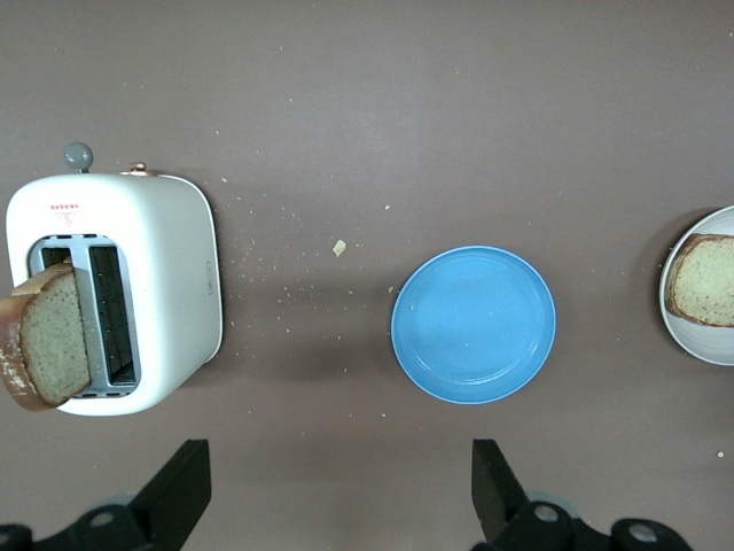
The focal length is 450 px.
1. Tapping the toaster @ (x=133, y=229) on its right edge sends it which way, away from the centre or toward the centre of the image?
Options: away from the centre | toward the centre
away from the centre
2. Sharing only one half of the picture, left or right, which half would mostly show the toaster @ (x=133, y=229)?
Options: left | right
left
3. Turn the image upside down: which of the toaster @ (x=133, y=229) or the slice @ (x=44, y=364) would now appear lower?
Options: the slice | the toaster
the toaster
